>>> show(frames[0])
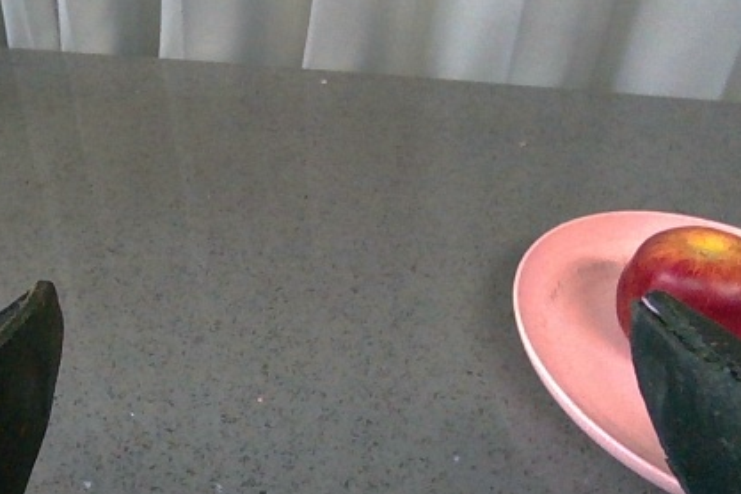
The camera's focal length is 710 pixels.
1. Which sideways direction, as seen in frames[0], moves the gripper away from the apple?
left
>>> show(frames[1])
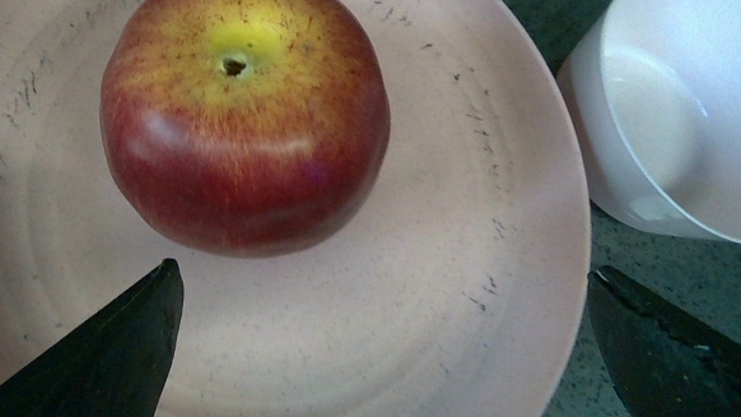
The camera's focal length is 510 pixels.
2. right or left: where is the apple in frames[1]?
left
